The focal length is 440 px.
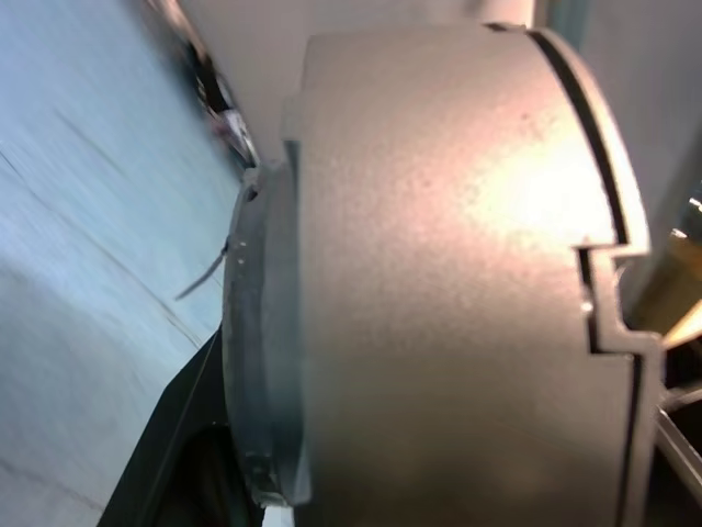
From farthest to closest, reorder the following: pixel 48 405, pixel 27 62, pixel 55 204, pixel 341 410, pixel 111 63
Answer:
pixel 111 63 > pixel 27 62 > pixel 55 204 > pixel 48 405 > pixel 341 410

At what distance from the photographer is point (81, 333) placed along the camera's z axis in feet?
0.530

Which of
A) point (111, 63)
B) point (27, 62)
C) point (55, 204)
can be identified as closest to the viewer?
point (55, 204)

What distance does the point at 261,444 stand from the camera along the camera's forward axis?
0.063 metres

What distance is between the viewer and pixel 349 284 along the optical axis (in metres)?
0.054

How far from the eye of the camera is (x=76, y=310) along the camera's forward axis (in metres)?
0.164

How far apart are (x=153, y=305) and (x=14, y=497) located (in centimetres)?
11.3

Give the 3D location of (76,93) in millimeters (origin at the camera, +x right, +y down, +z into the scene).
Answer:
(-150, -94, 231)

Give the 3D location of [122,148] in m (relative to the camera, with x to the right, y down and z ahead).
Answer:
(-0.138, -0.071, 0.257)

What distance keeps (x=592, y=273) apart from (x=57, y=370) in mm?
161

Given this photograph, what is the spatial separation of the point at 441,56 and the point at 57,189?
18.5 cm

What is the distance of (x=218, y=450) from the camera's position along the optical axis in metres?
0.065

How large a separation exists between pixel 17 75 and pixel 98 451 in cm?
16.7

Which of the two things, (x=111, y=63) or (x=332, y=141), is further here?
(x=111, y=63)

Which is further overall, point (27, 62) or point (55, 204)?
point (27, 62)

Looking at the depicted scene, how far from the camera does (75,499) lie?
0.427 feet

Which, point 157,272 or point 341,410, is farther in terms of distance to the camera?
point 157,272

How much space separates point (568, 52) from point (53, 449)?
0.542 feet

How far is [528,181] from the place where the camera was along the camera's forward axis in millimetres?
57

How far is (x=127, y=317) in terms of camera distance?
0.193 meters

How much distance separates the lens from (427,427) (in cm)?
5.4

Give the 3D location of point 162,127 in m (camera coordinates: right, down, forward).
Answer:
(-0.148, -0.109, 0.335)
